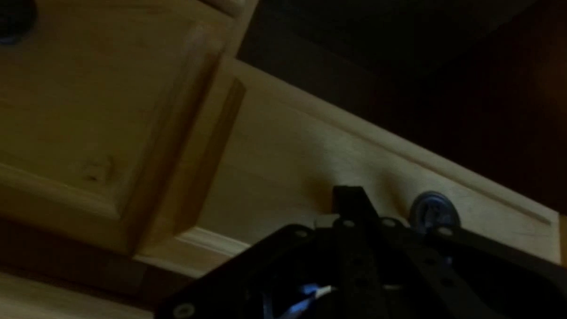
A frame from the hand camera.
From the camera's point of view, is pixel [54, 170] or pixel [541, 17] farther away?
Pixel [541, 17]
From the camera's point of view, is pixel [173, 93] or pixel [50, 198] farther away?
Pixel [173, 93]
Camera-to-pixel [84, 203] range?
15.3 cm
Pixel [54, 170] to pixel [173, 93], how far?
6.3 cm
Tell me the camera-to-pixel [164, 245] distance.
15.8 cm
